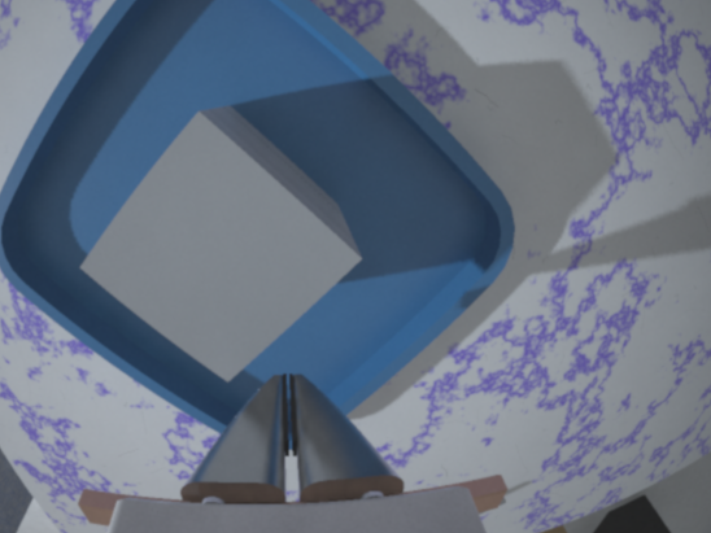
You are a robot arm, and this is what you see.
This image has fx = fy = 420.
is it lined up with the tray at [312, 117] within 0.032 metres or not no
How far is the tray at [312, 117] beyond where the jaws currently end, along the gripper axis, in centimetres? approximately 4.6 centimetres
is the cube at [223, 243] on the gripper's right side no
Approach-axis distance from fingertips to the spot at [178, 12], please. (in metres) approximately 0.047 metres
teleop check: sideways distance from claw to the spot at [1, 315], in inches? left: 5.8 inches
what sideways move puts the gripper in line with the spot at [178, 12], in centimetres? left: 3.8 centimetres
